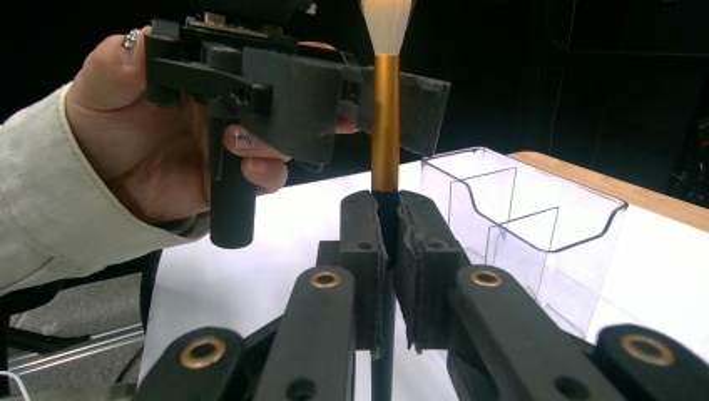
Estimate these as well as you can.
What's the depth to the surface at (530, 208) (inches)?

10.6 in

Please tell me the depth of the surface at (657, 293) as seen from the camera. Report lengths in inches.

11.0 in

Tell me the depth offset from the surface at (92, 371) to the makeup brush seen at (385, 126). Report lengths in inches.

-37.6 in

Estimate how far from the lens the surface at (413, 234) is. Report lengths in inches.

3.1 in

